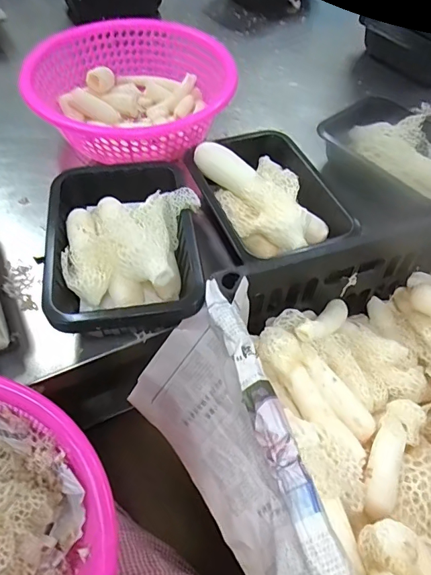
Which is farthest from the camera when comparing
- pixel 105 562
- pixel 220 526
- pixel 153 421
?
pixel 153 421

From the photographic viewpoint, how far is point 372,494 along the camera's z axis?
40.1cm

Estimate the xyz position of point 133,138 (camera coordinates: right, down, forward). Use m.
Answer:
(-0.102, -0.185, 0.533)

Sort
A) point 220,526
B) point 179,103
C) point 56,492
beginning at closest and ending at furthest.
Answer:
point 56,492 < point 220,526 < point 179,103

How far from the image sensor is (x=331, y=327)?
0.493 meters

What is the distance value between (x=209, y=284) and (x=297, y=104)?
0.460m

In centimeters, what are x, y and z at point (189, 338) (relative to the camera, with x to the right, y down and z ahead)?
(-2.7, 5.4, 45.2)

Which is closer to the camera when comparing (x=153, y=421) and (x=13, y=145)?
(x=153, y=421)

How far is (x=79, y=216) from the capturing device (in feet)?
1.560

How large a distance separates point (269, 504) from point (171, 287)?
235 mm

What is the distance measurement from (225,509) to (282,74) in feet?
2.306

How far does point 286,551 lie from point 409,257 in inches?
14.11

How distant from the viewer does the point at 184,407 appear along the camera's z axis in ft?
1.548

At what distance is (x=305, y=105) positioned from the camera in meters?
0.732

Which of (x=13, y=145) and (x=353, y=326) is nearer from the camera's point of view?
(x=353, y=326)

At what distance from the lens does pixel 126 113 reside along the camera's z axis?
2.165 feet

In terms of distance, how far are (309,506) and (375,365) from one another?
9.12 inches

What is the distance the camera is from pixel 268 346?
1.491 feet

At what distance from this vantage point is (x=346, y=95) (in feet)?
2.458

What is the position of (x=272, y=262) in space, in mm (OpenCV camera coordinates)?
(61, -27, 458)

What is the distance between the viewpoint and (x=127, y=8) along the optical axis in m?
0.816

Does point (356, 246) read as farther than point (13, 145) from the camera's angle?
No

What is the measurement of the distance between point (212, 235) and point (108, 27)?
1.178 feet
